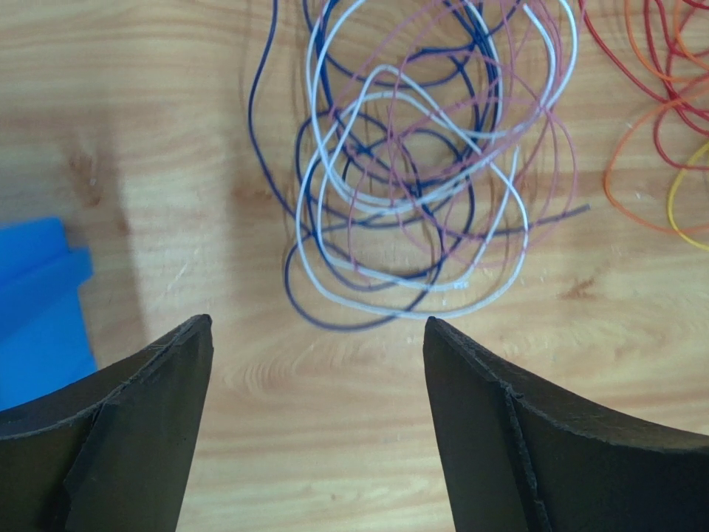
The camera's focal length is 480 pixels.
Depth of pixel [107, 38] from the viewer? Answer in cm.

Looks like 21.9 cm.

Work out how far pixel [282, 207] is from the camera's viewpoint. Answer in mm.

Looks like 251 mm.

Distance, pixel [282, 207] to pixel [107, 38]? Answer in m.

Approximately 0.115 m.

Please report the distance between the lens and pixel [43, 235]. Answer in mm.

207 mm.

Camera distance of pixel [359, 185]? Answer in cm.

The depth is 25.5 cm.

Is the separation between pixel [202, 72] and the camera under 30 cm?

yes

